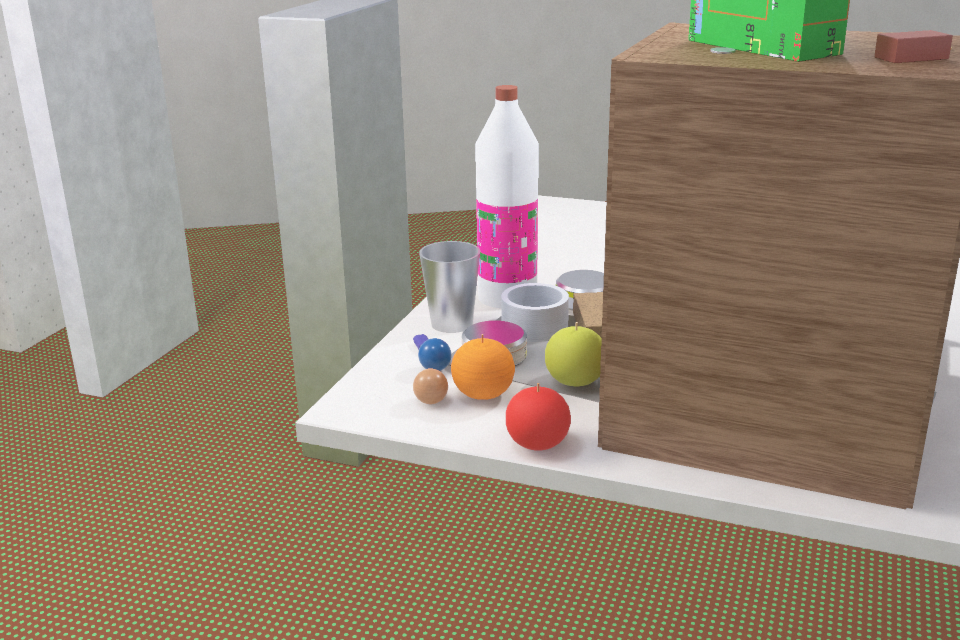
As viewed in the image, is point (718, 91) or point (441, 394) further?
point (441, 394)

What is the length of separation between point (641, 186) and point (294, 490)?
1.80 m

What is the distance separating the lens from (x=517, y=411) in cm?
111.8

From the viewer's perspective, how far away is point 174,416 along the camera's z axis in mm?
2952

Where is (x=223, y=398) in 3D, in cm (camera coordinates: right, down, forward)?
(-75.6, 23.1, 304.5)

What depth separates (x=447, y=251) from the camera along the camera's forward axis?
1.45m

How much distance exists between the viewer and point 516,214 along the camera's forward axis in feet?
4.72

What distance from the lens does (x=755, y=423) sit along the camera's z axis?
105.8 cm

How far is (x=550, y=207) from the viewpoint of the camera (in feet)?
6.31

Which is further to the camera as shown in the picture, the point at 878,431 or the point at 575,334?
the point at 575,334

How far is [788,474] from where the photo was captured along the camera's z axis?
1.07 m

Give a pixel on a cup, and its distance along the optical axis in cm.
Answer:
(450, 283), 138.8 cm

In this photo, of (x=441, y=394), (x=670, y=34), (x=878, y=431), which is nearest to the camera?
(x=878, y=431)

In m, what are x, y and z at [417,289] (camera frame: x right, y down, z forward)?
(-0.229, -0.112, 3.780)

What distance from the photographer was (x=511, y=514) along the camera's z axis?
2.49 m

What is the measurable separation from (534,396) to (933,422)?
0.47m

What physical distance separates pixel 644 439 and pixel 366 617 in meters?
1.23

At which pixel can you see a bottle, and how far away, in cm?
(506, 199), 143.0 cm

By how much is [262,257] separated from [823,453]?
10.885 feet
